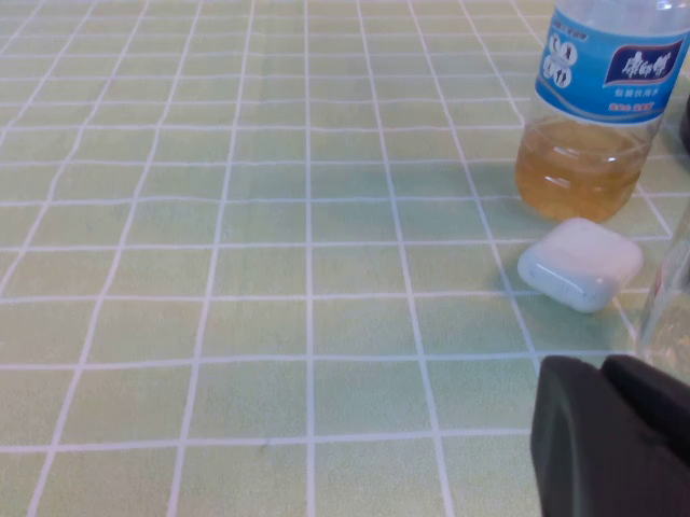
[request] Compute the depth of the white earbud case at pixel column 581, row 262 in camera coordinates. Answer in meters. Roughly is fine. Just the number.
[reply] 0.30
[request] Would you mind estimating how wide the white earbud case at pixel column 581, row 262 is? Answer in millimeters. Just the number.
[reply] 42
